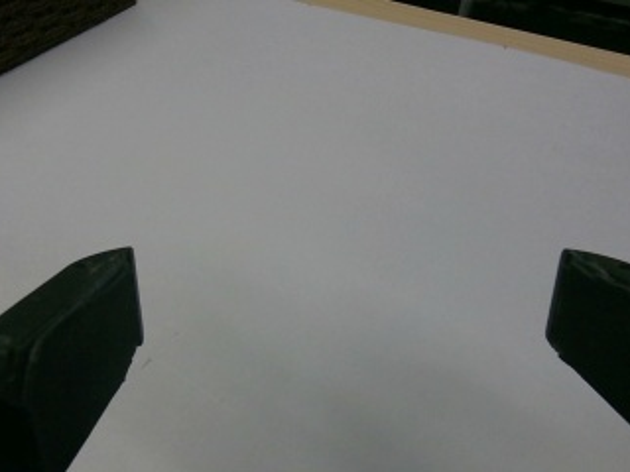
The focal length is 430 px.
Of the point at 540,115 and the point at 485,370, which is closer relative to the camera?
the point at 485,370

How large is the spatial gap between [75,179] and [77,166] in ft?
0.045

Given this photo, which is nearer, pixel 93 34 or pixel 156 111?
pixel 156 111

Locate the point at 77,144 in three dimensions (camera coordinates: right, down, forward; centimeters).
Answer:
(-16.9, -6.5, 29.8)

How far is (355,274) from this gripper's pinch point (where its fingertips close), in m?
0.125

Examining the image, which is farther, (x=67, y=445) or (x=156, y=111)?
(x=156, y=111)

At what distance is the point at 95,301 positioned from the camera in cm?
7.0

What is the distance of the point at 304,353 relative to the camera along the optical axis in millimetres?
207

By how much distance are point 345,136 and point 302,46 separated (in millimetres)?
134

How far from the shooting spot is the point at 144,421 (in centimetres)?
18.5

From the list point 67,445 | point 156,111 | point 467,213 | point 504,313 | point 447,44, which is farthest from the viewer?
point 447,44

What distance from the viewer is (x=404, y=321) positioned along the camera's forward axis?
0.219 m

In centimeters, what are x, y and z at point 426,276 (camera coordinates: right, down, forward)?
(6.1, 2.2, 23.6)

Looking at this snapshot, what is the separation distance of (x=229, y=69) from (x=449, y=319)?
27.3 centimetres

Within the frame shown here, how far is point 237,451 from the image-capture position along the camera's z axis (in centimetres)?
18.0

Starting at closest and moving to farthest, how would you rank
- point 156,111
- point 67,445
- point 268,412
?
point 67,445 → point 268,412 → point 156,111

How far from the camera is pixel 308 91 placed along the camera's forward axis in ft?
1.122

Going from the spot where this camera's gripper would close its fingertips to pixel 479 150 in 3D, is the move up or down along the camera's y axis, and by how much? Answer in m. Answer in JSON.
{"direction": "up", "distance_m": 0.068}

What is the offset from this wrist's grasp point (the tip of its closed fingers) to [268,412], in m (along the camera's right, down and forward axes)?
(-0.027, 0.070, 0.077)

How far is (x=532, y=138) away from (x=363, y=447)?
0.245 metres

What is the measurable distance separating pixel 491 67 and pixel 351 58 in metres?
0.119

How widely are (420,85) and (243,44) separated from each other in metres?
0.166

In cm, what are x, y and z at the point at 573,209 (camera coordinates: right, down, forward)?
(16.1, -1.6, 26.9)

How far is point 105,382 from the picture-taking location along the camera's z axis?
0.073 m

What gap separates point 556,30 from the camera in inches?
65.92

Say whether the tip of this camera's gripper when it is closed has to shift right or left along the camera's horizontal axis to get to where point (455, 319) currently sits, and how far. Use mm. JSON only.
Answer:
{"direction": "right", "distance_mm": 66}

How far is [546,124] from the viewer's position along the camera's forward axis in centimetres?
32.0
